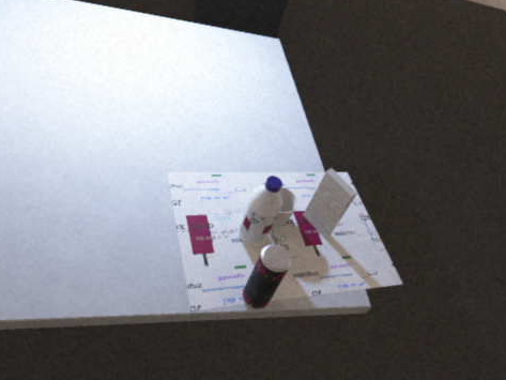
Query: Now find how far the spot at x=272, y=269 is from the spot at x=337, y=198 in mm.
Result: 252
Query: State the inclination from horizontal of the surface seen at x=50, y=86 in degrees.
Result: 0
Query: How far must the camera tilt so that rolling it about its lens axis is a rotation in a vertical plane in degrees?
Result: 45
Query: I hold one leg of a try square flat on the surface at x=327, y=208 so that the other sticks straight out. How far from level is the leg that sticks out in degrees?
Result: 0
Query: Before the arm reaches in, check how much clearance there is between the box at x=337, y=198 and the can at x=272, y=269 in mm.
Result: 197
